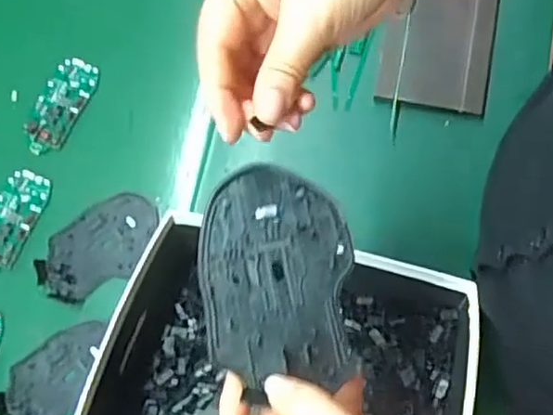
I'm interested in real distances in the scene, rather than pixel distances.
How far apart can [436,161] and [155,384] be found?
316mm

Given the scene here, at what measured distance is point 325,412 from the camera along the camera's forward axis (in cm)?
28.1

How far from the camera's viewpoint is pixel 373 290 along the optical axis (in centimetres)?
52.3

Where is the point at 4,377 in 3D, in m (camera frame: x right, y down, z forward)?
(-0.234, 0.146, 0.562)

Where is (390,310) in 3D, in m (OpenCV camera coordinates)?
(0.093, 0.084, 0.515)

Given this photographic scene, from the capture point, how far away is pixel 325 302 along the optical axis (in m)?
0.31

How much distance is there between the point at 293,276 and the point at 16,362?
357mm

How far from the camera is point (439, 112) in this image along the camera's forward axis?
1.882ft

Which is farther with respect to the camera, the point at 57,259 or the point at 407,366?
the point at 57,259

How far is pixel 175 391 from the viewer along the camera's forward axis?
49.5cm

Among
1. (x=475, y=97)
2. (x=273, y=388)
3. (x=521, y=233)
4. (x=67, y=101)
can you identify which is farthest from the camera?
(x=67, y=101)

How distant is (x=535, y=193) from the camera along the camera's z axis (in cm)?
32.5

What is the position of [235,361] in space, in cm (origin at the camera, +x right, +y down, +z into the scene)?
(-2.0, 7.5, 31.0)

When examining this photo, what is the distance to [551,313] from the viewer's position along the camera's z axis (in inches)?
11.68

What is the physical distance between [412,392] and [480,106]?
0.850 feet

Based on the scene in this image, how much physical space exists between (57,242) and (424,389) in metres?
0.34

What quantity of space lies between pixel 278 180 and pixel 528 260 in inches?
5.30

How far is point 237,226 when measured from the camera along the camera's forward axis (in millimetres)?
322

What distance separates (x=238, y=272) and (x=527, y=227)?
15.3cm

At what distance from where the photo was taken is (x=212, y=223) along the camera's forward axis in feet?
1.07

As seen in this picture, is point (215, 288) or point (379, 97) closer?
point (215, 288)

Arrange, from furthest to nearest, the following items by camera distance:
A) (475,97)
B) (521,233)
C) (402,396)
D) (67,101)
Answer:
(67,101) → (475,97) → (402,396) → (521,233)

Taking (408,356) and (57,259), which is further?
(57,259)
